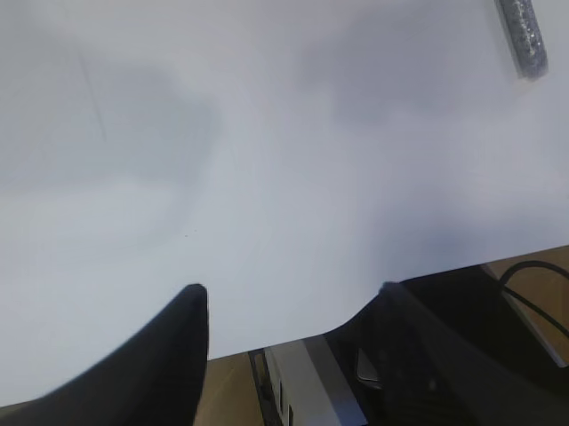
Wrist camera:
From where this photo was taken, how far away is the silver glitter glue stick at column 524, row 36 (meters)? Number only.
0.240
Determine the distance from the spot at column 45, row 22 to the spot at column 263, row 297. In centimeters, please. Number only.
18.5
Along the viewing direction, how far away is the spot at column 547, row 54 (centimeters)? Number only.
25.8
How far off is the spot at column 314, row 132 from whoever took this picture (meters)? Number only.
0.247
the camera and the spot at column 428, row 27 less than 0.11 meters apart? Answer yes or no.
No.
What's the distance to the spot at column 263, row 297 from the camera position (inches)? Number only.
10.4
